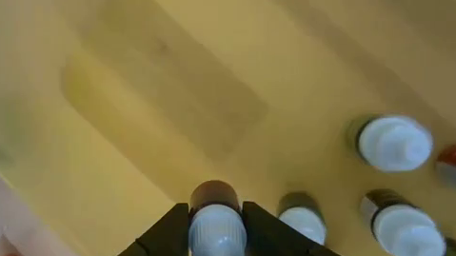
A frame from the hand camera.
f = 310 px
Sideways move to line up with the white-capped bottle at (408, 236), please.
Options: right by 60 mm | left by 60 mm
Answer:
right by 60 mm
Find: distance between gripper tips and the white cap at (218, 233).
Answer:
26 mm
